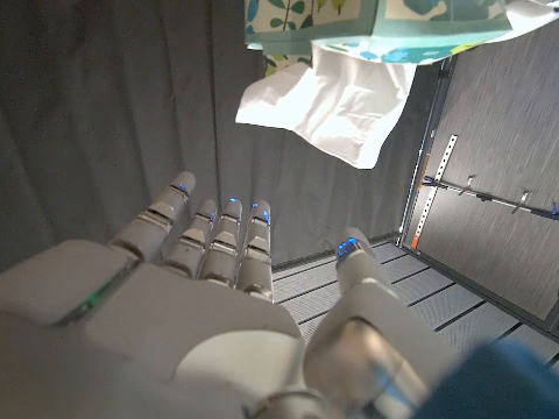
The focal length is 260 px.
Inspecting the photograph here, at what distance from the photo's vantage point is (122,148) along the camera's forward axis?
51.7 cm

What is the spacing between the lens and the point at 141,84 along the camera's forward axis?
0.499 metres

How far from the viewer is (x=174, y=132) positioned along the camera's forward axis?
1.830 feet

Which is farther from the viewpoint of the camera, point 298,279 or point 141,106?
point 298,279

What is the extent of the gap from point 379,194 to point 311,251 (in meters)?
0.316

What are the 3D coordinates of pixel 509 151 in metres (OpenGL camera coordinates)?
(1.231, 0.284, -1.537)

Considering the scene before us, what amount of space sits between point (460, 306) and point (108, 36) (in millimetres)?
2143

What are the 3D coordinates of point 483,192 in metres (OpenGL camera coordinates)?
(1.228, 0.090, -1.704)

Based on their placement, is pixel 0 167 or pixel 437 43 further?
pixel 0 167

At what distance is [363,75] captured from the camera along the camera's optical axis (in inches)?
5.71

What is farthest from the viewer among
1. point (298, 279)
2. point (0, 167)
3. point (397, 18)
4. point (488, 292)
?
point (488, 292)

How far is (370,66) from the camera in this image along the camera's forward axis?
0.476 ft

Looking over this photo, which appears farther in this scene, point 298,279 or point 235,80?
point 298,279

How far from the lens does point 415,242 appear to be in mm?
2261

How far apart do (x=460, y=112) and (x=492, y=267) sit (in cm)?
92.0

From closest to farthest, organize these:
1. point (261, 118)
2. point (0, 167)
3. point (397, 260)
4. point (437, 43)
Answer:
point (437, 43)
point (261, 118)
point (0, 167)
point (397, 260)

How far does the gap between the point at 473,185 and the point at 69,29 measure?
80.57 inches

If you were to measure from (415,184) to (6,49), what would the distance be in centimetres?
117.5

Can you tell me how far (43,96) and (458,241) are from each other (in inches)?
89.04

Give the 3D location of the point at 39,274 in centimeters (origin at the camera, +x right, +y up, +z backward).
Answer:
(-5.5, -1.4, -5.5)

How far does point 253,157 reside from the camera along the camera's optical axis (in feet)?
2.219

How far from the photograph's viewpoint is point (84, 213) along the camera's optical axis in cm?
51.6

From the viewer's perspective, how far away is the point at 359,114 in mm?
152
